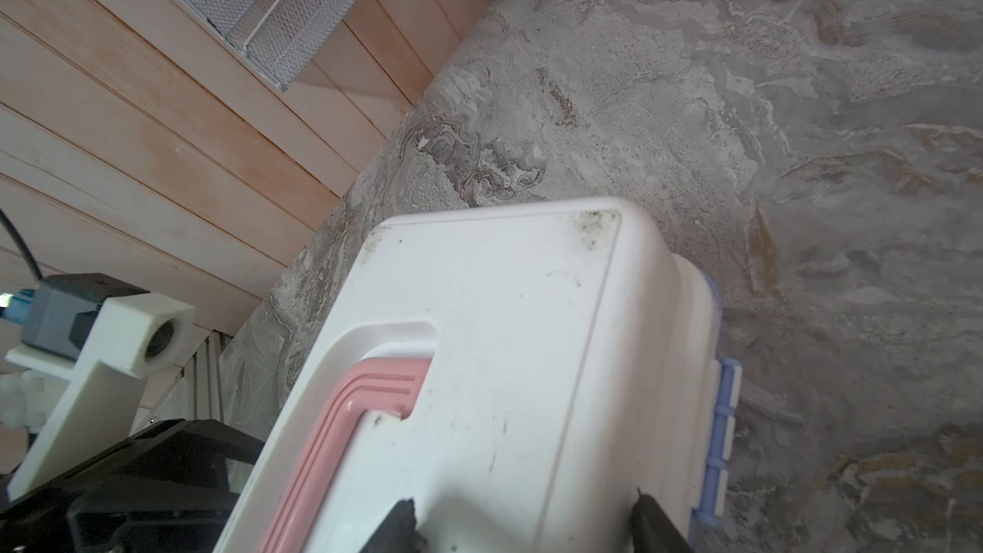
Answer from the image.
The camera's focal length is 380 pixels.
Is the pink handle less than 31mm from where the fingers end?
nope

